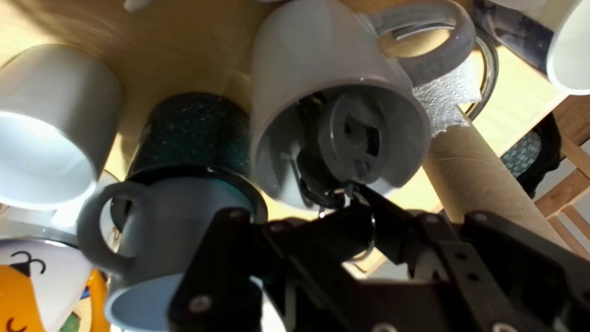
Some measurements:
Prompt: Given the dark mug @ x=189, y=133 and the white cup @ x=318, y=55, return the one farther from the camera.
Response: the dark mug

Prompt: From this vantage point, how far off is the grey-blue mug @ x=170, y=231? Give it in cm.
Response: 18.0 centimetres

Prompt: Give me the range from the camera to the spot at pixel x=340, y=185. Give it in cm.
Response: 16.8 centimetres

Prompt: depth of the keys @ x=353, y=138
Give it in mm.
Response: 168 millimetres

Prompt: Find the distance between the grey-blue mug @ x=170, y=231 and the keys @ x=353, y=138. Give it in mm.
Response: 108 millimetres

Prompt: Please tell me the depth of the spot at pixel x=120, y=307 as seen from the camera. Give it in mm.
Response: 185 millimetres

